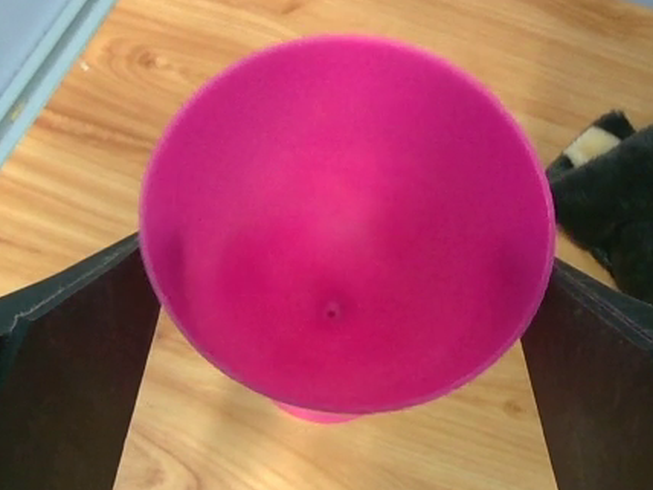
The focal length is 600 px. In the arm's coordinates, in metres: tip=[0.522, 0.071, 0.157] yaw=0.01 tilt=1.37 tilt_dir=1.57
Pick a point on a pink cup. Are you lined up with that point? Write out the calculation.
Pink cup: at (348, 208)
Where the gripper would land, going straight down: (332, 296)
Error right in the picture: about 0.003 m
Error up in the picture: about 0.020 m
Picture right, in the arm's axes = (cos(yaw), sin(yaw)) = (cos(0.01), sin(0.01)) = (1.000, 0.010)
Picture up, in the arm's axes = (-sin(yaw), cos(yaw)) = (-0.010, 1.000)
Move = error right * picture right + error up * picture up = 0.003 * (1.000, 0.010) + 0.020 * (-0.010, 1.000) = (0.003, 0.020) m
Goal = tip + move = (0.522, 0.071) + (0.003, 0.020) = (0.525, 0.091) m
Distance to move = sqrt(0.003^2 + 0.020^2) = 0.02022 m
Lined up (within 0.02 m)? 0.02022 >= 0.02, so no
